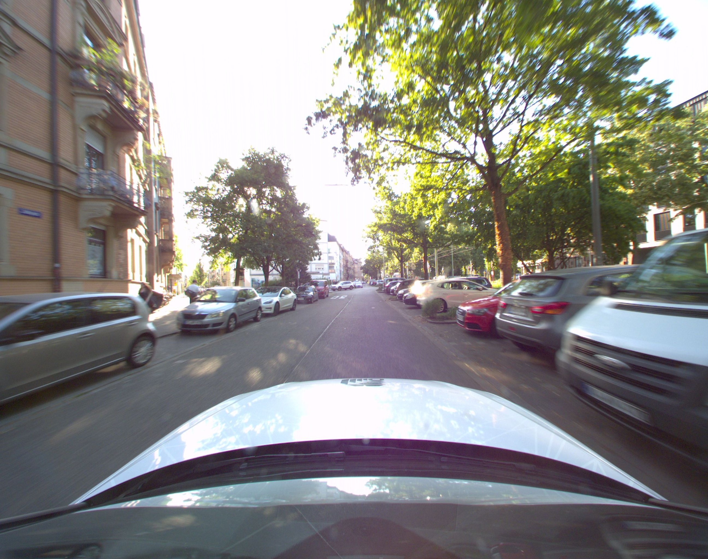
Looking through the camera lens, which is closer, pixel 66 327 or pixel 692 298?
pixel 692 298

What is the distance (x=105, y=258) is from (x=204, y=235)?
441 inches

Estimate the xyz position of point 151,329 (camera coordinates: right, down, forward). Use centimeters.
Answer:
(-417, 102, 532)

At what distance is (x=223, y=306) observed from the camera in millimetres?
8635

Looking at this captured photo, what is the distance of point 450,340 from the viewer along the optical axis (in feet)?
20.6

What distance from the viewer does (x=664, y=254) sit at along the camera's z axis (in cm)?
274

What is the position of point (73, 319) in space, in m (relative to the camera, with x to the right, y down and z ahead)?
(-4.88, 0.70, 4.52)

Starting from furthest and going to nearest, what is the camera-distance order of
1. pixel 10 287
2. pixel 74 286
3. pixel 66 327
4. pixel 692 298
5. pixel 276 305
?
pixel 276 305 > pixel 74 286 > pixel 10 287 > pixel 66 327 > pixel 692 298

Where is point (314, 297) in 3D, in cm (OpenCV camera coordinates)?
(-379, 165, 2264)

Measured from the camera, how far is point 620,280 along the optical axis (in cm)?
308

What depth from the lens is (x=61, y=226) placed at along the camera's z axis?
8.53 m

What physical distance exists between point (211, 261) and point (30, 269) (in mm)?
22531

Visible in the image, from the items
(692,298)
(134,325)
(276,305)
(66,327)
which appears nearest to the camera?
(692,298)

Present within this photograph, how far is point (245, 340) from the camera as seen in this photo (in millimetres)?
7161

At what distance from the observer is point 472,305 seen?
6.85m

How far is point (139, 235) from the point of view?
1548cm

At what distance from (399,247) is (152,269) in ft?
81.4

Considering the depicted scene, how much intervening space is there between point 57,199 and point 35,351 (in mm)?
8050

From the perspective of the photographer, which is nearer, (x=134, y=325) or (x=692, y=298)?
(x=692, y=298)

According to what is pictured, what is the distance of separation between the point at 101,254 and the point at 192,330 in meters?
6.10

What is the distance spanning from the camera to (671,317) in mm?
2049

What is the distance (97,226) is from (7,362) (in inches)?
383

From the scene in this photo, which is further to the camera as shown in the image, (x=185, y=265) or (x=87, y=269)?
(x=185, y=265)
